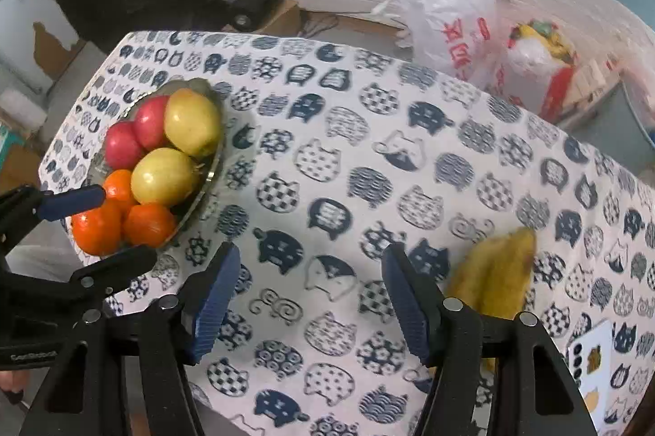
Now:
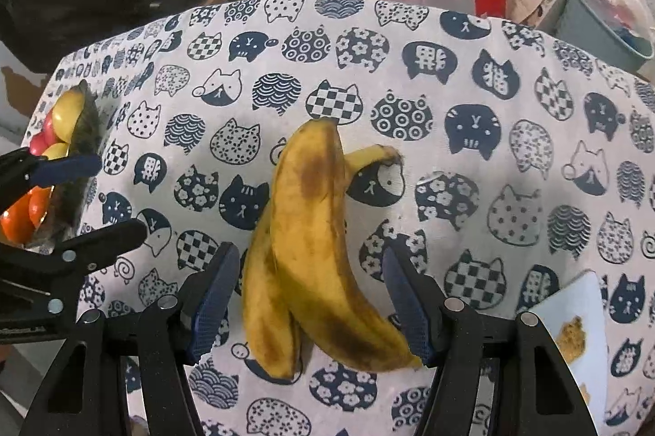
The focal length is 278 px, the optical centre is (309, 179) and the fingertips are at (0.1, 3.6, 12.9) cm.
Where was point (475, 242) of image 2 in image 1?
[558, 298]
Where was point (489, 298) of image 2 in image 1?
[559, 330]
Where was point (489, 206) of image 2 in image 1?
[567, 276]
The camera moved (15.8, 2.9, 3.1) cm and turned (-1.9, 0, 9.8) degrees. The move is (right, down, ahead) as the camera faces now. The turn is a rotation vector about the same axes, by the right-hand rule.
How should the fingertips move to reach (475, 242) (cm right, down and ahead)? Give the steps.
Match in image 1: (558, 298)
Lens distortion: too large to triangulate
Depth ≈ 13.9 cm
Right of the camera ≈ 9.7 cm
Down from the camera ≈ 3.7 cm
From the fingertips = (right, down, depth) − fingertips = (9.7, 3.7, 13.9) − (0.1, 3.6, 12.9) = (9.6, 0.1, 1.0) cm
Between the fingers? no
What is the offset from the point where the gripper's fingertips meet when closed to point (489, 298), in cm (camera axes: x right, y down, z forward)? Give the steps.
Match in image 1: (559, 330)
Lens distortion: too large to triangulate
Depth ≈ 12.5 cm
Right of the camera ≈ 10.4 cm
Down from the camera ≈ 6.9 cm
From the fingertips = (right, down, depth) − fingertips = (10.4, 6.9, 12.5) − (0.1, 3.6, 12.9) = (10.3, 3.3, -0.4) cm
Between the fingers? no
